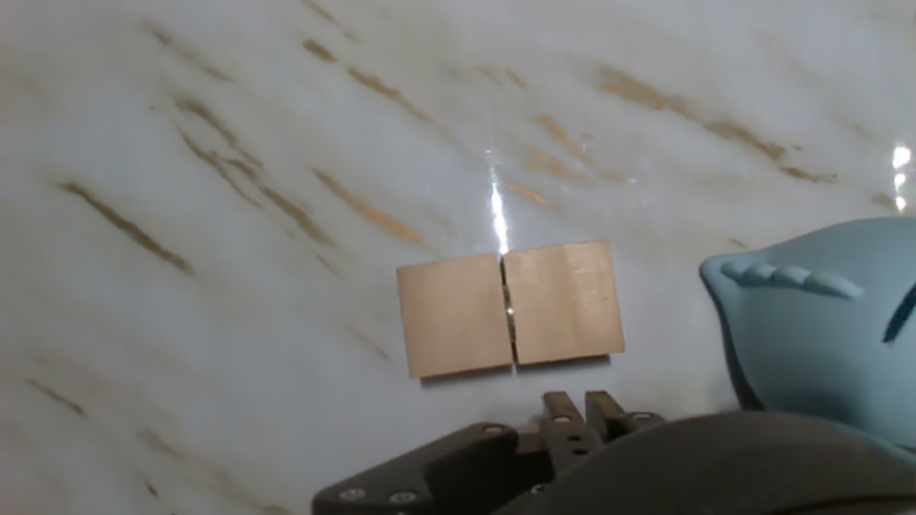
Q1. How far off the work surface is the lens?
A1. 33.3 centimetres

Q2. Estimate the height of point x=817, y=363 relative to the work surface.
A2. 7.8 centimetres

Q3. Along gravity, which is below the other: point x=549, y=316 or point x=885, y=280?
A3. Point x=549, y=316

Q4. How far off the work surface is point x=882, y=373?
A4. 9.8 centimetres

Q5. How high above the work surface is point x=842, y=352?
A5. 8.8 centimetres

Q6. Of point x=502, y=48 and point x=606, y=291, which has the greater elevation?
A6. Point x=606, y=291

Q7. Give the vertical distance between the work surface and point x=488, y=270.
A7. 4.8 centimetres

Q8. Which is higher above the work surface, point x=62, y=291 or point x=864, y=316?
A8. Point x=864, y=316

